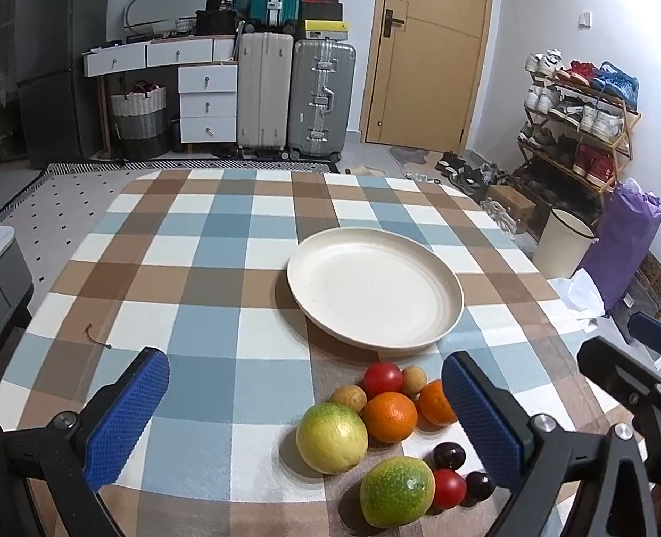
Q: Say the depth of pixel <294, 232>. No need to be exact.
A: roughly 18 inches
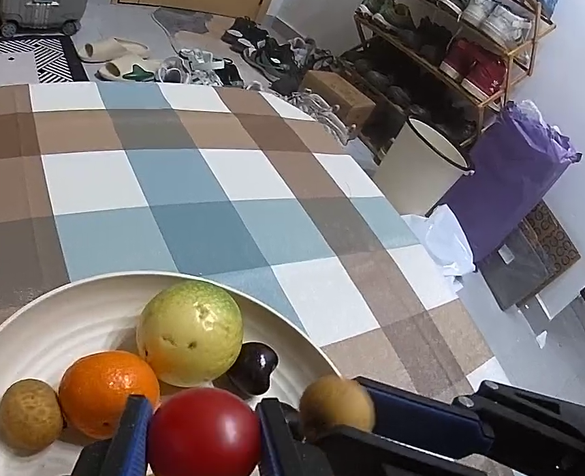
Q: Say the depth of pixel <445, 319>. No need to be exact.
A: roughly 14 inches
